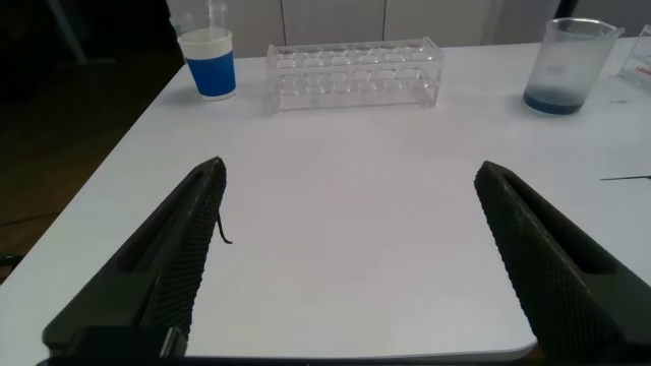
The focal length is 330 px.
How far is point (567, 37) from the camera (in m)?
0.38
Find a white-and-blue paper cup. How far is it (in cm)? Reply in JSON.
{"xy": [206, 49], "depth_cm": 46.1}
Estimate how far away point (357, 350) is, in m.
0.22
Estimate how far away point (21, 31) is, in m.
2.53
